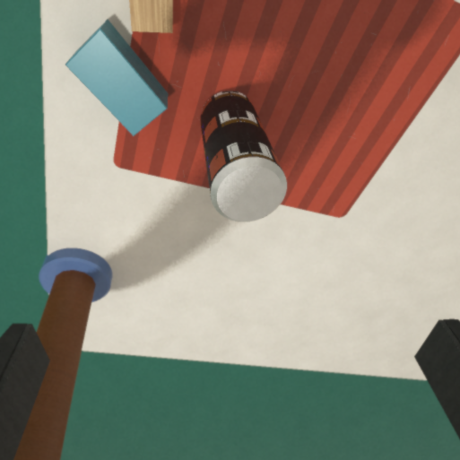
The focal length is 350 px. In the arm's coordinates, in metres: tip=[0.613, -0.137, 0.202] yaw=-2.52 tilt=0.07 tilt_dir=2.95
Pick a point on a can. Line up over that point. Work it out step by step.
Can: at (239, 160)
Where the gripper would land: (194, 66)
Error right in the picture ≈ 0.024 m
Error up in the picture ≈ -0.022 m
Picture right, in the arm's axes = (cos(yaw), sin(yaw)) = (cos(-2.52), sin(-2.52)) = (-0.813, -0.582)
Picture up, in the arm's axes = (-sin(yaw), cos(yaw)) = (0.582, -0.813)
Move = error right * picture right + error up * picture up = 0.024 * (-0.813, -0.582) + (-0.022) * (0.582, -0.813) = (-0.032, 0.004) m
Target = tip + move = (0.613, -0.137) + (-0.032, 0.004) = (0.581, -0.133) m
Distance to move = sqrt((-0.032)^2 + 0.004^2) = 0.032 m
Lined up before moving (within 0.02 m)? 0.032 >= 0.02, so no
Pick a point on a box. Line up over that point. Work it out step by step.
Box: at (118, 78)
Where the gripper would land: (194, 66)
Error right in the picture ≈ -0.060 m
Error up in the picture ≈ 0.001 m
Picture right, in the arm's axes = (cos(yaw), sin(yaw)) = (cos(-2.52), sin(-2.52)) = (-0.813, -0.582)
Picture up, in the arm's axes = (-sin(yaw), cos(yaw)) = (0.582, -0.813)
Move = error right * picture right + error up * picture up = -0.060 * (-0.813, -0.582) + 0.001 * (0.582, -0.813) = (0.049, 0.034) m
Target = tip + move = (0.613, -0.137) + (0.049, 0.034) = (0.662, -0.103) m
Distance to move = sqrt(0.049^2 + 0.034^2) = 0.060 m
Lined up before moving (within 0.02 m)? 0.060 >= 0.02, so no
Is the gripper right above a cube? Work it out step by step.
Cube: at (151, 15)
Where the gripper would land: (194, 66)
Error right in the picture ≈ -0.031 m
Error up in the picture ≈ 0.042 m
Picture right, in the arm's axes = (cos(yaw), sin(yaw)) = (cos(-2.52), sin(-2.52)) = (-0.813, -0.582)
Picture up, in the arm's axes = (-sin(yaw), cos(yaw)) = (0.582, -0.813)
Move = error right * picture right + error up * picture up = -0.031 * (-0.813, -0.582) + 0.042 * (0.582, -0.813) = (0.050, -0.016) m
Target = tip + move = (0.613, -0.137) + (0.050, -0.016) = (0.663, -0.153) m
Distance to move = sqrt(0.050^2 + (-0.016)^2) = 0.052 m
Lined up (within 0.02 m)? 0.052 >= 0.02, so no
